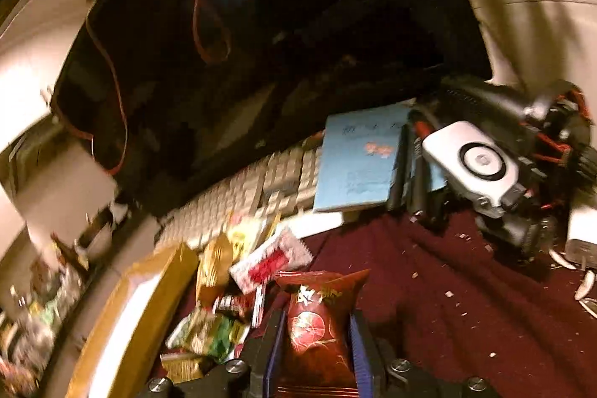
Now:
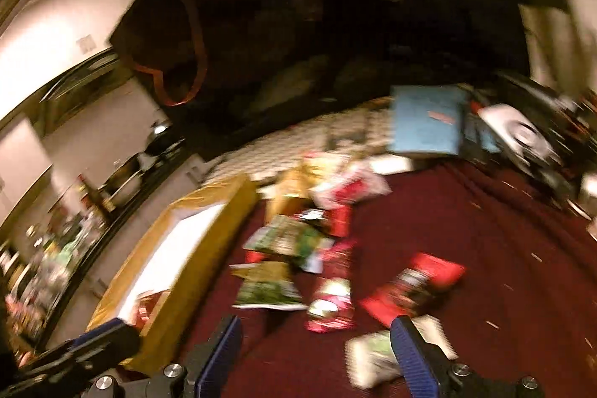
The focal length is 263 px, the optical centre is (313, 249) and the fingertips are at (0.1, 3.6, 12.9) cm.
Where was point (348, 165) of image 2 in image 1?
[269, 232]
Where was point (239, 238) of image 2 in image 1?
[177, 315]
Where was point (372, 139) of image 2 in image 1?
[302, 190]
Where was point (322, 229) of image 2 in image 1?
[237, 319]
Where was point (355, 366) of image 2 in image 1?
out of view
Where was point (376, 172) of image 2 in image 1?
[298, 236]
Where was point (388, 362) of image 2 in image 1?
out of view
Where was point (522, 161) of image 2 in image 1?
[480, 200]
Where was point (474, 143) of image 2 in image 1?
[419, 182]
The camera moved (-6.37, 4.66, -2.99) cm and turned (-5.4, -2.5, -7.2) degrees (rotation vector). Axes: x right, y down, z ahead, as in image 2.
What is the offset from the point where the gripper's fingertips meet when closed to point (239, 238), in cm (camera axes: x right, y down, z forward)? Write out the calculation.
In image 1: (177, 315)
Lens distortion: too large to triangulate
Estimated depth ≈ 30.9 cm
Right of the camera ≈ -9.0 cm
Down from the camera ≈ -1.3 cm
From the fingertips = (right, down, depth) - fingertips = (-9.0, -1.3, 30.9) - (0.1, 3.6, 12.9) = (-9.1, -4.9, 18.0) cm
Between the fingers? no
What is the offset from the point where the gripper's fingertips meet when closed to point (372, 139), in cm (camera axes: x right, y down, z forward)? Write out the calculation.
In image 1: (302, 190)
Lens distortion: too large to triangulate
Estimated depth ≈ 29.6 cm
Right of the camera ≈ 7.3 cm
Down from the camera ≈ -13.4 cm
From the fingertips = (right, down, depth) - fingertips = (7.3, -13.4, 29.6) - (0.1, 3.6, 12.9) = (7.2, -17.0, 16.7) cm
Between the fingers? no
